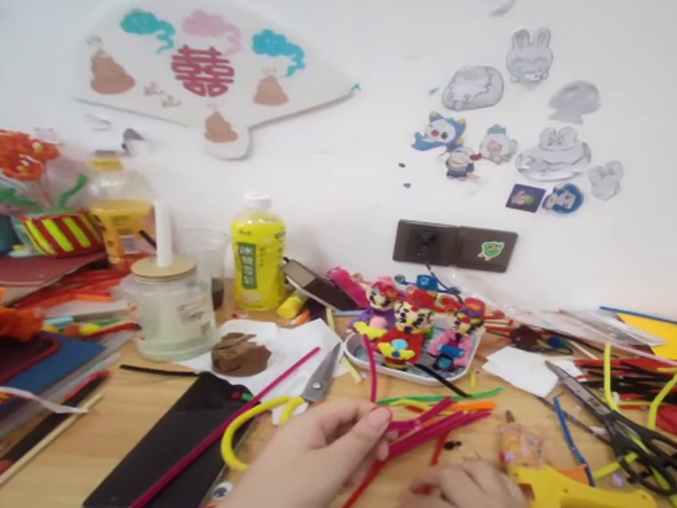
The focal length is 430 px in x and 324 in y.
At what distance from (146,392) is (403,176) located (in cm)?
41.7

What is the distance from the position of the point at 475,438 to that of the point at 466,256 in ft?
1.023

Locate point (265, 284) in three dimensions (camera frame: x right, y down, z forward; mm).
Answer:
(-86, 53, 596)

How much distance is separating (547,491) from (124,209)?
637mm

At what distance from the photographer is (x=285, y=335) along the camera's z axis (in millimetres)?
531

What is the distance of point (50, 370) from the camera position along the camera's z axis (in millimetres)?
476

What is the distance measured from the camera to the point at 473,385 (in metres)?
0.447

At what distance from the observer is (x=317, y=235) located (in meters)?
0.641

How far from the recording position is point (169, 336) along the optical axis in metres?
0.495

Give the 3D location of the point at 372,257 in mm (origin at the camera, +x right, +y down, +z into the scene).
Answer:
(55, 6, 631)

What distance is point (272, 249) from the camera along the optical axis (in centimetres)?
56.5

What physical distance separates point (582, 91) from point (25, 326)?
0.673m

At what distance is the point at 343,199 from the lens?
59.8 cm

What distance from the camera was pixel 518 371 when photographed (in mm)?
464

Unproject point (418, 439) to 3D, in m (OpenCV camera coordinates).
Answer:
(0.075, 0.224, 0.381)

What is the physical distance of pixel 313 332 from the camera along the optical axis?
20.84 inches
